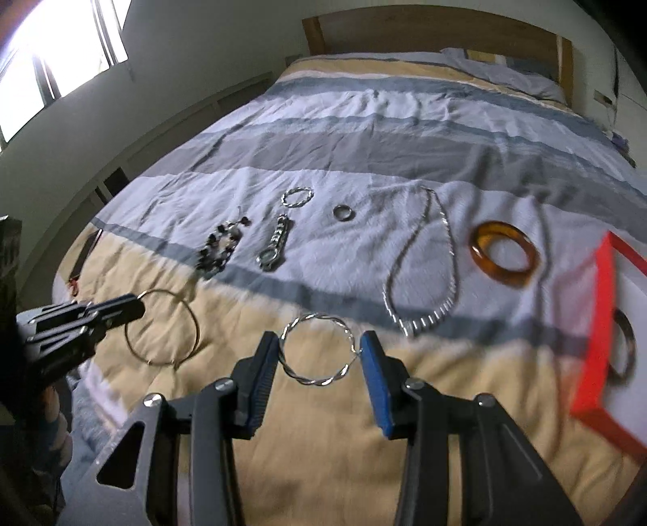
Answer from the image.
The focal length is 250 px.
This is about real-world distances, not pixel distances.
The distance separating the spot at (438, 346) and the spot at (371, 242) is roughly eleven centimetres.
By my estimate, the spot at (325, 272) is twenty-two centimetres from the camera.
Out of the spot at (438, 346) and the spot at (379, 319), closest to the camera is the spot at (438, 346).
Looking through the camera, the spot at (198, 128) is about one hundred twenty-seven centimetres away.
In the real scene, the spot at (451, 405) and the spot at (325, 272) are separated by sixteen centimetres, point to point.
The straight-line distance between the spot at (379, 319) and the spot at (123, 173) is one hundred forty-four centimetres.
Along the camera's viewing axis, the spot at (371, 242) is twenty-three centimetres out.
